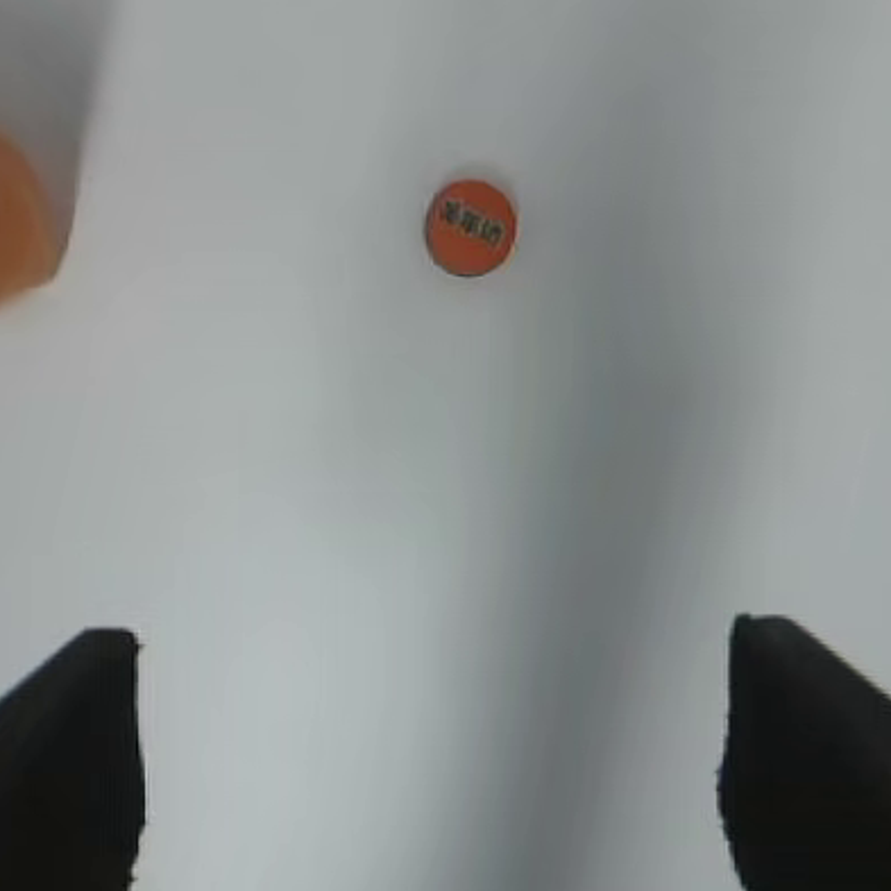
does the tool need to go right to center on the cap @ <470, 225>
Yes

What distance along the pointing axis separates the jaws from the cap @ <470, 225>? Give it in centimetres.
25.1

